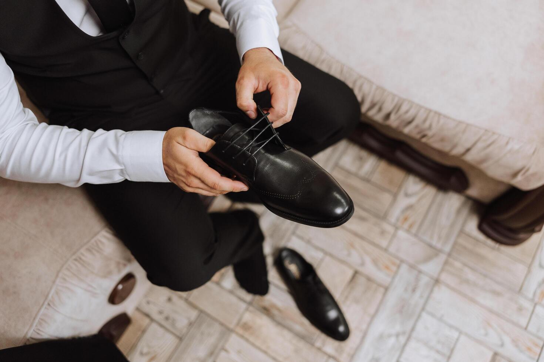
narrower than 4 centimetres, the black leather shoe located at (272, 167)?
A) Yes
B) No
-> B
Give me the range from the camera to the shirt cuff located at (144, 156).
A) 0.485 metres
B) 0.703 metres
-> B
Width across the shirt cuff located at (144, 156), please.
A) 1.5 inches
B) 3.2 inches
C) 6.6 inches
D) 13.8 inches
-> B
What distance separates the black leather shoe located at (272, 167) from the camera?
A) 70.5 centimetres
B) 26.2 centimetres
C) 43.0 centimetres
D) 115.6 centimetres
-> A
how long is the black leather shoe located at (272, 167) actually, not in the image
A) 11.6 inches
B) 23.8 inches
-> A
